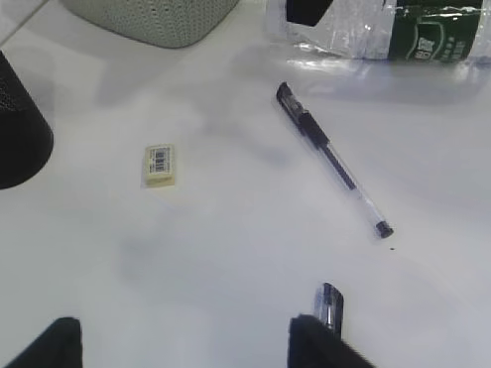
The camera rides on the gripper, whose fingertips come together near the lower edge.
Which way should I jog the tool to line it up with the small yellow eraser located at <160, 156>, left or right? Should be left.
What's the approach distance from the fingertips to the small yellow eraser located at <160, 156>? 10.7 inches along the approach axis.
